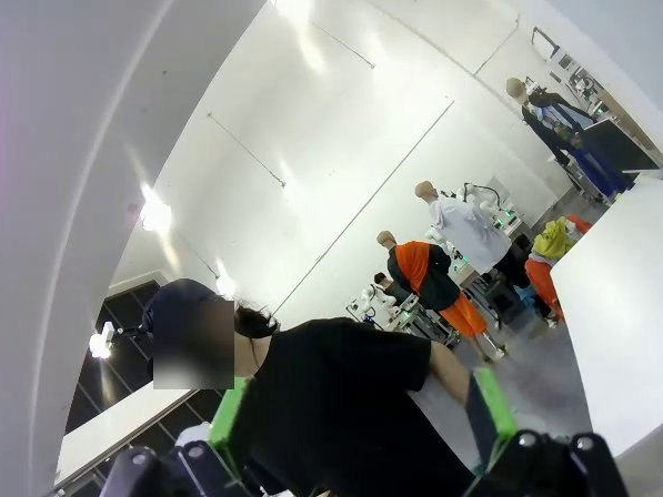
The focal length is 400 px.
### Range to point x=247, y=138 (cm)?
Approximately 626.4 cm

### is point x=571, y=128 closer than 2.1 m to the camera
No

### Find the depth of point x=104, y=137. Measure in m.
Approximately 1.396 m

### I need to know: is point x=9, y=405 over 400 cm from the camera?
No

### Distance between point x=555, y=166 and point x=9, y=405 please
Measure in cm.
Approximately 704.0 cm

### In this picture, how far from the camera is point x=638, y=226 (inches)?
Approximately 40.8 in

